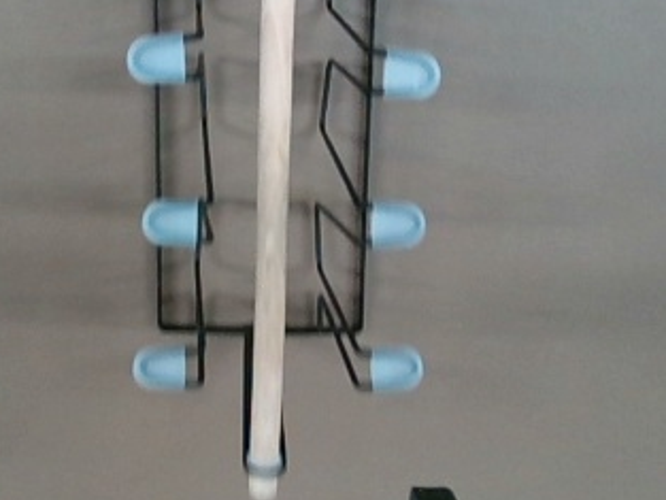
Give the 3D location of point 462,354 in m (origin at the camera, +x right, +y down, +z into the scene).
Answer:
(0.083, 0.067, 0.562)

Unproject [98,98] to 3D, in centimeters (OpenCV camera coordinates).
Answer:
(-14.2, -9.2, 48.5)

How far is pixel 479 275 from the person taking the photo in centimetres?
54.6

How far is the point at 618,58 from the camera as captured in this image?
51.3 cm

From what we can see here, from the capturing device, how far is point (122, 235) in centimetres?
51.2

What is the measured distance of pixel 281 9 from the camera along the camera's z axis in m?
0.34

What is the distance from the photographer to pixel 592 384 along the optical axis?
22.78 inches

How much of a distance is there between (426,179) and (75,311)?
24.0 cm

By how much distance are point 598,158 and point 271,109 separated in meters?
0.26

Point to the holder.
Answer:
[269,186]

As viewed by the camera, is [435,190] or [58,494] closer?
[435,190]

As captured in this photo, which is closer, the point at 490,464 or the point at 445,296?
the point at 445,296

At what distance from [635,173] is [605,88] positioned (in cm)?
5.8

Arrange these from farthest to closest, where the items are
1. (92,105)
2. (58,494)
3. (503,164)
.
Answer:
(58,494) > (503,164) > (92,105)

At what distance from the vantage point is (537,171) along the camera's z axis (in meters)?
0.53

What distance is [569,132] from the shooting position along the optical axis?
0.52 metres

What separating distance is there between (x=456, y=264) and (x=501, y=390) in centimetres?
9.4

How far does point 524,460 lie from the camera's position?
1.939ft
